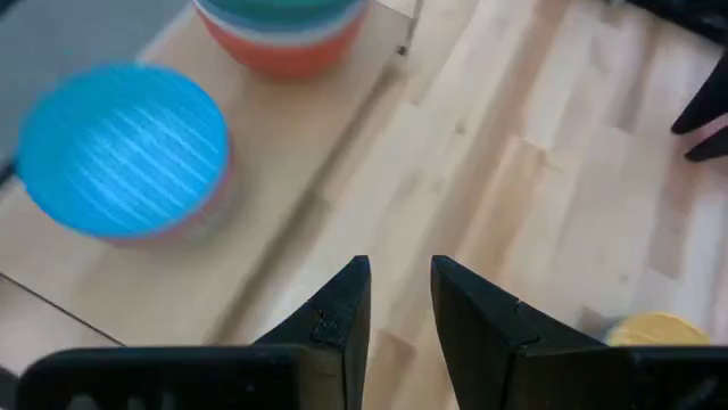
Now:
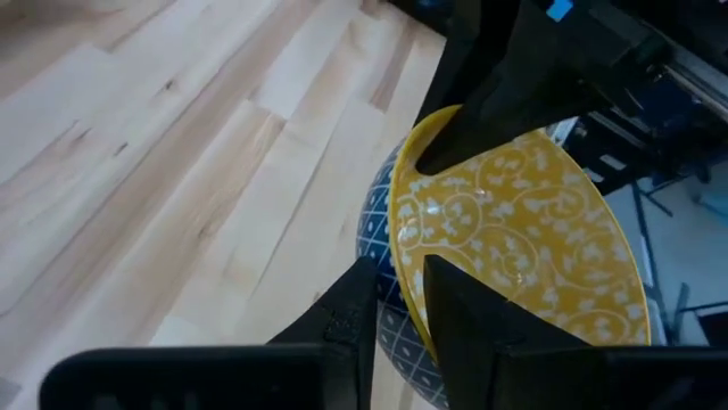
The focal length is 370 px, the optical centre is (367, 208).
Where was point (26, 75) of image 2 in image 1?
[375, 133]
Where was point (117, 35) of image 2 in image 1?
[420, 93]
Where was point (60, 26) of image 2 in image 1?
[386, 91]
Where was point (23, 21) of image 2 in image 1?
[366, 91]
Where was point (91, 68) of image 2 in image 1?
[409, 122]
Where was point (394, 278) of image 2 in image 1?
moved
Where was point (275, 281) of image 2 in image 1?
hidden
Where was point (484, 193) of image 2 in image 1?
out of view
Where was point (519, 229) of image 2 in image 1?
out of view
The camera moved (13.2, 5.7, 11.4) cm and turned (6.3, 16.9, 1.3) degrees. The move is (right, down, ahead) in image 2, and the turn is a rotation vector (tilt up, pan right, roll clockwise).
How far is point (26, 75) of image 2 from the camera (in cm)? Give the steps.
Same point in image 1: (375, 133)
Lens distortion: small
With the camera's turn undone = (375, 133) rotated by (-6.3, -16.9, -1.3) degrees = (263, 174)
Shift in x = 263 − 26 = 237 px
Pixels from centre = 263 − 367 = -104 px
Depth = (focal length × move right − pixels from centre × move ahead) ÷ shift = (370 × 13.2 − (-104) × 11.4) ÷ 237 = (4884 − (-1185.6)) ÷ 237 = 6069.6 ÷ 237 = 25.6 cm
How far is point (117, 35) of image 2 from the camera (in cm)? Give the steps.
Same point in image 1: (420, 93)
Lens distortion: small
With the camera's turn undone = (420, 93) rotated by (-6.3, -16.9, -1.3) degrees = (308, 136)
Shift in x = 308 − 117 = 191 px
Pixels from centre = 308 − 367 = -59 px
Depth = (focal length × move right − pixels from centre × move ahead) ÷ shift = (370 × 13.2 − (-59) × 11.4) ÷ 191 = (4884 − (-672.6)) ÷ 191 = 5556.6 ÷ 191 = 29.1 cm
